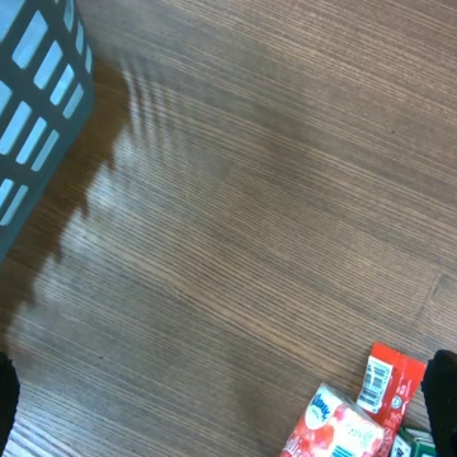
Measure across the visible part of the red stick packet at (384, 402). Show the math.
Physical size ≈ 3.1 cm
Opposite edges: (360, 391), (404, 411)
Apparent size = √((404 − 360)² + (411 − 391)²) = 48 px
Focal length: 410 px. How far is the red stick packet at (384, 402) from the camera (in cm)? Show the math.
Depth = focal length × physical size ÷ apparent size = 410 × 3.1 ÷ 48 = 26.5 cm
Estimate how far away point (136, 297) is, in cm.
28.2
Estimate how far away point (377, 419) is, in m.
0.264
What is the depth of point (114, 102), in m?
0.296
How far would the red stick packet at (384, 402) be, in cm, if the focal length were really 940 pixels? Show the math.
Depth = focal length × physical size ÷ apparent size = 940 × 3.1 ÷ 48 = 60.7 cm
